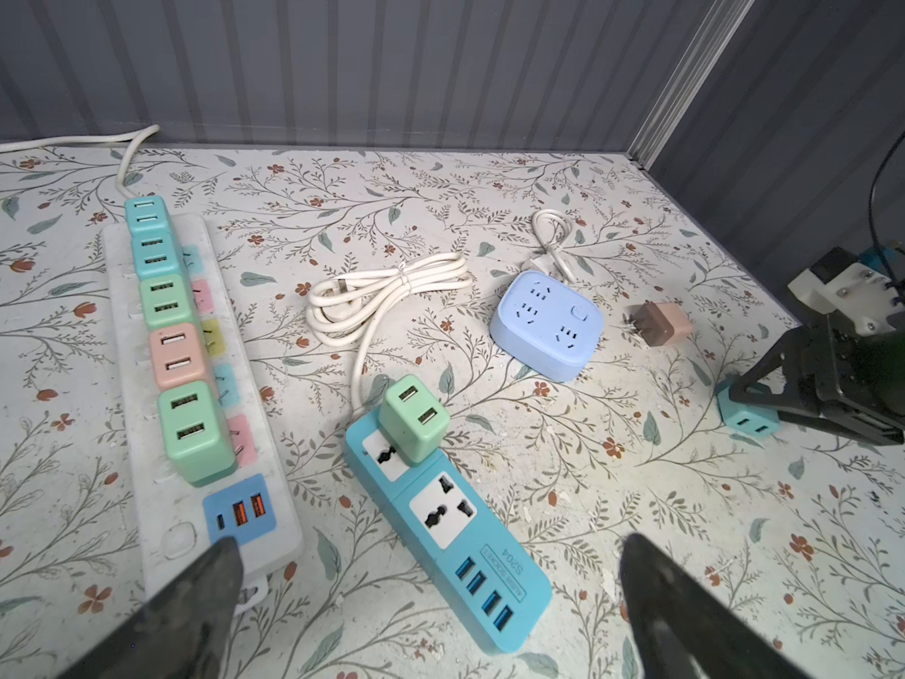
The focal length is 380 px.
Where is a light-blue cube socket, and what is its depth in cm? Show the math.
Pixel: (548, 323)
Opposite edges: (502, 299), (593, 353)
Span in the image = √((593 - 502)² + (353 - 299)²) = 106 px
True span ≈ 9.7 cm
Depth = focal length · true span / span in the image = 380 · 9.7 / 106 = 34.8 cm
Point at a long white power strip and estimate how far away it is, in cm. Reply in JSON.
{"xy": [175, 536], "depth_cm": 20.9}
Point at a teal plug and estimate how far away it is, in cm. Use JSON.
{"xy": [416, 418], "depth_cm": 23.0}
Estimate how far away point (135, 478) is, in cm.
22.2
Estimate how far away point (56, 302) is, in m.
0.311
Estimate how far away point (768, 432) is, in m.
0.364
